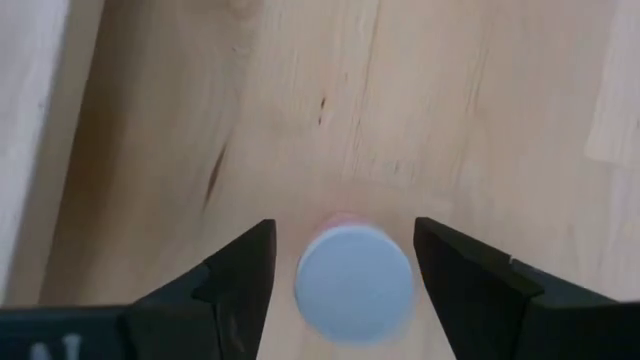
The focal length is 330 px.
Depth-wise, the surface at column 335, row 30 or the surface at column 262, row 223: which comes first?
A. the surface at column 335, row 30
B. the surface at column 262, row 223

B.

Depth-wise, the surface at column 16, row 82 or the surface at column 129, row 96: which comes first?
A. the surface at column 129, row 96
B. the surface at column 16, row 82

B.

What's the depth to the surface at column 553, row 91?
A. 131 mm
B. 89 mm
C. 289 mm
D. 195 mm

A.

If you measured straight from the surface at column 634, row 120 to the surface at column 129, row 96 with a ruler, what would you get?
A. 211 mm
B. 124 mm

A.

Could you estimate how far the surface at column 634, row 120 is from the camera?
A. 130 mm
B. 263 mm

A.

The surface at column 148, row 232: less than 340 mm from camera?
A. No
B. Yes

B.

